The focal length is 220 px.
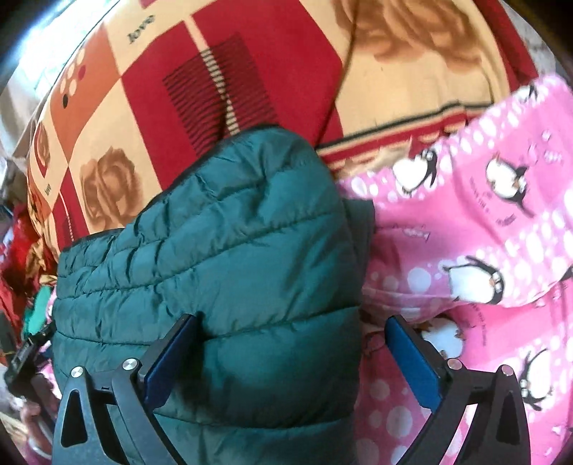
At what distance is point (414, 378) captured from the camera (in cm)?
7.2

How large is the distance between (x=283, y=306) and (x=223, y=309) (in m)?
0.031

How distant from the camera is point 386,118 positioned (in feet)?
0.569

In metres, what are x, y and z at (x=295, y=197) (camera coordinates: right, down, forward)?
(0.004, -0.029, 0.114)

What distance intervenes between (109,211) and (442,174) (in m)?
0.463

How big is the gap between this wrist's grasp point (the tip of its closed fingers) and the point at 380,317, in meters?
0.064

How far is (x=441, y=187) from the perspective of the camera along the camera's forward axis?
0.155 metres

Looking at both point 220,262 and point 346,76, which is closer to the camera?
point 220,262

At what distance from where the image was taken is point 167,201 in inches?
6.29

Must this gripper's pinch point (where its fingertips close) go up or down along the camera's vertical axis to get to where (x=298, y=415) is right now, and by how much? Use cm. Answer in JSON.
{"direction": "down", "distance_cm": 3.4}

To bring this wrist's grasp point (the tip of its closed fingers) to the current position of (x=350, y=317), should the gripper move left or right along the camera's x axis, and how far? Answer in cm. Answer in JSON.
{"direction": "right", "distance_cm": 2.8}

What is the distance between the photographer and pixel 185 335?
0.310ft

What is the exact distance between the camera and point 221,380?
0.087 metres

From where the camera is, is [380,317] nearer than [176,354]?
No

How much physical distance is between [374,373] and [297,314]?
0.079 metres

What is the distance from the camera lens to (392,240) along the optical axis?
16.8cm

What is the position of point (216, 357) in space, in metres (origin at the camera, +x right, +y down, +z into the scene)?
(-0.035, 0.050, 0.095)

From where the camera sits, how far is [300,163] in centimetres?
12.7

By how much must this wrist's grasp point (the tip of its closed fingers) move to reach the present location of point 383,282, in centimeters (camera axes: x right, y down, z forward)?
(6.8, -1.5, 2.1)

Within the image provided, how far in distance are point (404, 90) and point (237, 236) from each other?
8.60 inches

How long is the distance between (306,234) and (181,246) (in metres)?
0.077

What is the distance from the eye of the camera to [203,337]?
10.5cm

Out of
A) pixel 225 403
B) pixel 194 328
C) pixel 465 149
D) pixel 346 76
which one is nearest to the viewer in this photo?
pixel 225 403

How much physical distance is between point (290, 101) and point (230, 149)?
101 millimetres

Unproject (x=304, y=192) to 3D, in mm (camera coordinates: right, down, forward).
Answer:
(9, -33, 115)

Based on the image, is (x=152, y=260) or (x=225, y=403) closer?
(x=225, y=403)

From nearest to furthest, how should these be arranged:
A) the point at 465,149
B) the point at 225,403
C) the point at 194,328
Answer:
the point at 225,403 → the point at 194,328 → the point at 465,149
